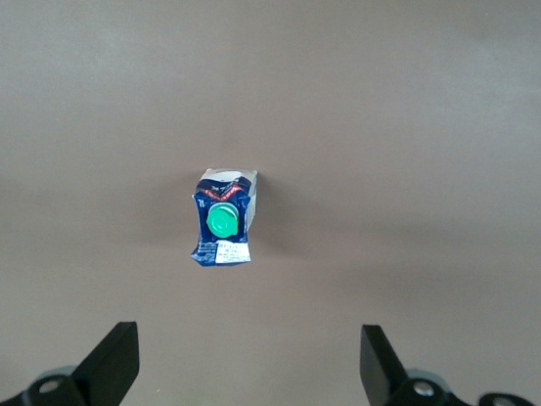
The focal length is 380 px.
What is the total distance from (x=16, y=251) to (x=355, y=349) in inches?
22.39

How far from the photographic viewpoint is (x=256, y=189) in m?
0.57

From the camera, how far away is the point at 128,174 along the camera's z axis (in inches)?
22.41

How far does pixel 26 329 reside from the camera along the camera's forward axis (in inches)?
24.66

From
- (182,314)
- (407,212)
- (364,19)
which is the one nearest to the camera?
(364,19)

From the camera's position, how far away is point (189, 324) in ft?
2.05

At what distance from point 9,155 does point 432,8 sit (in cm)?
64.7

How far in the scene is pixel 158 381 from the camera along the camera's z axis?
650 millimetres

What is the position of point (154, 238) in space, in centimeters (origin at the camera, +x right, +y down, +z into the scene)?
(-18.1, 5.5, 59.2)

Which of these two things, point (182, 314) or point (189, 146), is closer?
point (189, 146)

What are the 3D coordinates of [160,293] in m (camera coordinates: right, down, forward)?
(-0.176, 0.146, 0.613)

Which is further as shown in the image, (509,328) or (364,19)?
(509,328)

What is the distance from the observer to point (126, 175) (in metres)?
0.57

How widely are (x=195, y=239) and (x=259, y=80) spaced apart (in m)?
0.26

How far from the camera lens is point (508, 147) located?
558 millimetres

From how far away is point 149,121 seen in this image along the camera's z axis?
1.811 feet

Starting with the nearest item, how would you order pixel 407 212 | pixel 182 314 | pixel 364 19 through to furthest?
pixel 364 19 → pixel 407 212 → pixel 182 314

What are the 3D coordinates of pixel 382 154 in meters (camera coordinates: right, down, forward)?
(0.167, -0.073, 0.562)

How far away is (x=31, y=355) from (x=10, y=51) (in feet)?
1.58

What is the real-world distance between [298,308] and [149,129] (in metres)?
0.36

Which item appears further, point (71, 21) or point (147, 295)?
point (147, 295)

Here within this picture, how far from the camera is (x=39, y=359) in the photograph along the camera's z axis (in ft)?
2.10

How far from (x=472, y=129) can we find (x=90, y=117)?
22.13 inches
